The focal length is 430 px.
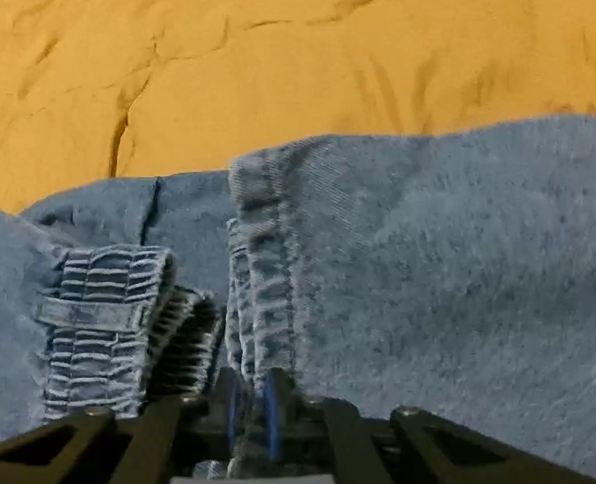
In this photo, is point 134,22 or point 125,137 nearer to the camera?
point 125,137

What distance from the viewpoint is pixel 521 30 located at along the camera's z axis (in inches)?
9.34

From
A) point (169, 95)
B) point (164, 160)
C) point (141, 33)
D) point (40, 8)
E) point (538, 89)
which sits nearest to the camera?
point (538, 89)

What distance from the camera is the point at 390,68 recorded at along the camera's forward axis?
0.243 metres

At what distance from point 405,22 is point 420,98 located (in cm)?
8.9

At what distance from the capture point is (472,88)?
217 mm

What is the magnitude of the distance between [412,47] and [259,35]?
0.406ft

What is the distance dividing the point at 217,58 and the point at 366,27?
0.115m

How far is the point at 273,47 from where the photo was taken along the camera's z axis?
0.960 ft

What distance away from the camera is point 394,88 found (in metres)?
0.232

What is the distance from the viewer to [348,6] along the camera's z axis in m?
0.302

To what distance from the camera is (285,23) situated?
310mm

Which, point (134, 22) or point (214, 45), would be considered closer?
point (214, 45)

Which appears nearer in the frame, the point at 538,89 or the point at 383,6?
the point at 538,89

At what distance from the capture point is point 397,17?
27.5 centimetres

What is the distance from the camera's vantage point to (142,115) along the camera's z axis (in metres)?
0.296

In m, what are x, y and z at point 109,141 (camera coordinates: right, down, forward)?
(-0.138, -0.077, 0.293)

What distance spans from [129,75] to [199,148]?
161mm

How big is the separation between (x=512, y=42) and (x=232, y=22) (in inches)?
9.02

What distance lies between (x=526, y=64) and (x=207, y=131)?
20.1 cm

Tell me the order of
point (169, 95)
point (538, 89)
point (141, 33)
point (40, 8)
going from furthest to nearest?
point (40, 8) → point (141, 33) → point (169, 95) → point (538, 89)

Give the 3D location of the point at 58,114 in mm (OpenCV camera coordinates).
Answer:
(-224, -127, 355)

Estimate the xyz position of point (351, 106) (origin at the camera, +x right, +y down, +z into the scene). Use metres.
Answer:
(0.031, -0.076, 0.234)
